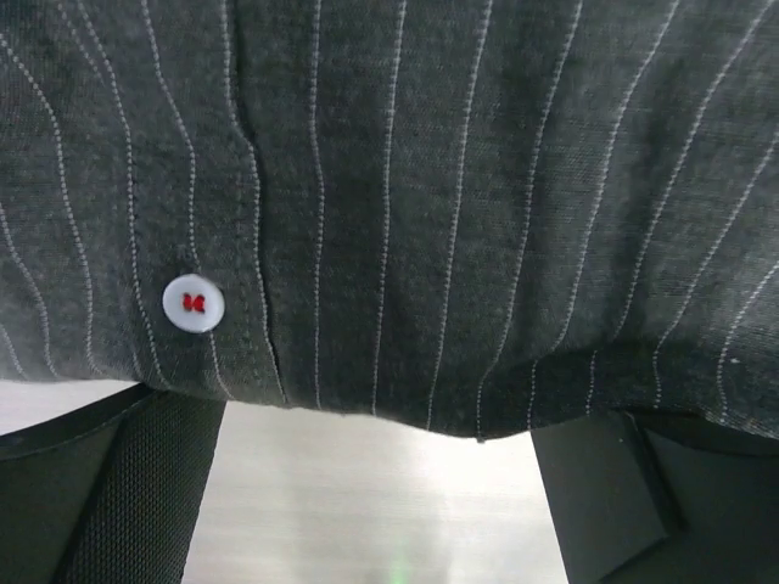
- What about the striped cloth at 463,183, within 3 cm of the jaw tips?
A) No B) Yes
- A)
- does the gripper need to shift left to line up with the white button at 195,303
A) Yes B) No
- A)
